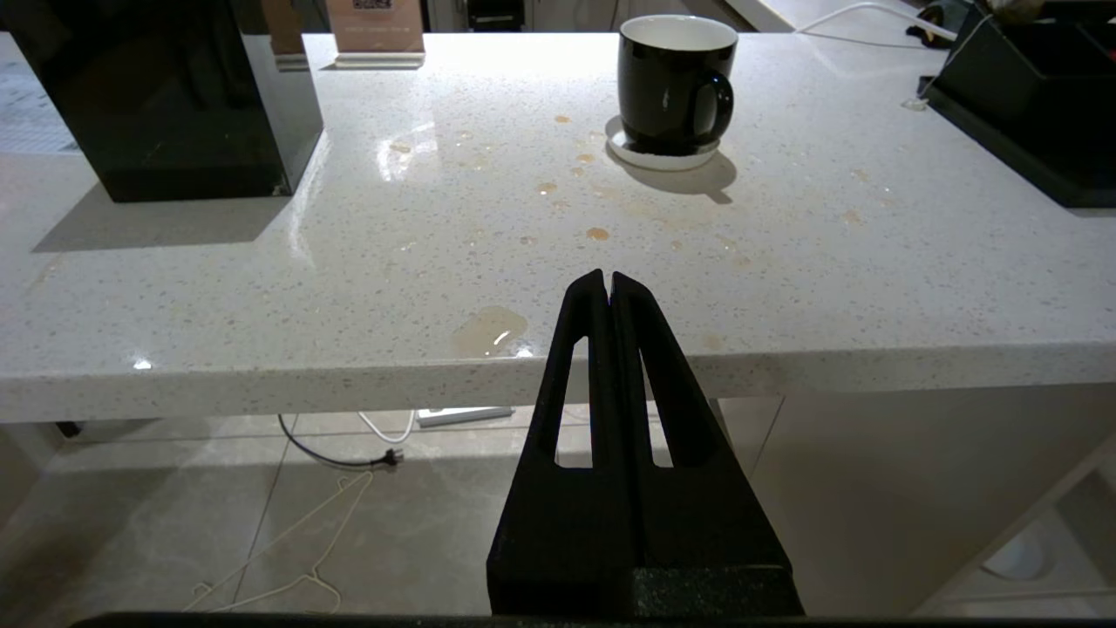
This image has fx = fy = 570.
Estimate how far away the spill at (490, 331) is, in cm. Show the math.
Physical size: about 4.1 cm
Edge pixels: (454, 331), (524, 331)
Size in the image = 524 - 454 = 70 px
Distance = focal length * physical size / size in the image = 570 * 4.1 / 70 = 33.4 cm
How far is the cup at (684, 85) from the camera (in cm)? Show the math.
Physical size: about 9.0 cm
Edge pixels: (618, 82), (731, 88)
Size in the image = sqrt((731 - 618)^2 + (88 - 82)^2) = 113 px
Distance = focal length * physical size / size in the image = 570 * 9.0 / 113 = 45.4 cm
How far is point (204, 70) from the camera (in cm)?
36.6
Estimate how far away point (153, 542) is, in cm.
111.6
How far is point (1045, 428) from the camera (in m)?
0.472
